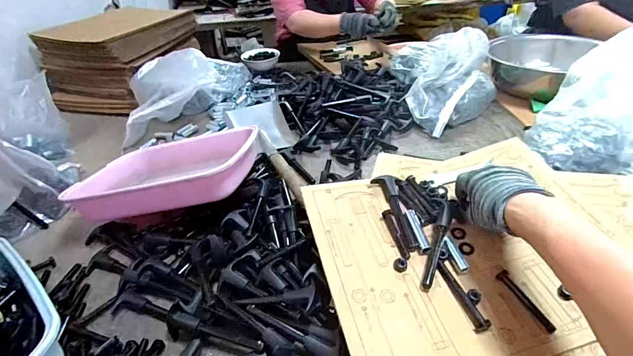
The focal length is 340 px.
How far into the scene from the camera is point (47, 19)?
1.293m

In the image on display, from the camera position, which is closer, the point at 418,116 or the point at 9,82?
the point at 418,116

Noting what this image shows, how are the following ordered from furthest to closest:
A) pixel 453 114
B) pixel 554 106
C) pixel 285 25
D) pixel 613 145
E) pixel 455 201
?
pixel 285 25 > pixel 453 114 > pixel 554 106 > pixel 613 145 > pixel 455 201

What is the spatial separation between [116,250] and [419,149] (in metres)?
0.641

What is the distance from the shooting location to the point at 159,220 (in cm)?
62.2

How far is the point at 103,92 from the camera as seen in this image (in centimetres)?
103.3

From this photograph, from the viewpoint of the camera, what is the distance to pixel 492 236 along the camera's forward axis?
45.5 cm

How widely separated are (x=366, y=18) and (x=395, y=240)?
957mm

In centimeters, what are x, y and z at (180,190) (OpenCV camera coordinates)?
(-28.0, 2.6, 69.3)

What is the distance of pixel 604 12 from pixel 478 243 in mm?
1358

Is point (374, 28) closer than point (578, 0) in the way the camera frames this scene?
Yes

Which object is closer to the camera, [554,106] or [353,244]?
[353,244]

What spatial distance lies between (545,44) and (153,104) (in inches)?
44.87

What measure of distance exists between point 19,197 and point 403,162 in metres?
0.701

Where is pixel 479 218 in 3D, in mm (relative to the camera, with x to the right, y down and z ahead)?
(196, 49, 403)

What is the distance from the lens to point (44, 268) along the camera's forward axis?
1.768ft

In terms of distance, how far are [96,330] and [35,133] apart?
712 millimetres

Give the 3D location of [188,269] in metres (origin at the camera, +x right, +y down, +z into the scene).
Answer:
(-0.195, 0.139, 0.511)

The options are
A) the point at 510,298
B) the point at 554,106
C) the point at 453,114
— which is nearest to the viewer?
the point at 510,298

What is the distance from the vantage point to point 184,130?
3.040ft

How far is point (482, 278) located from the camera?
0.419 meters

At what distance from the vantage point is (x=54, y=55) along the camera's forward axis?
1.003 m

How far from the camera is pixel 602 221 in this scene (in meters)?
0.444
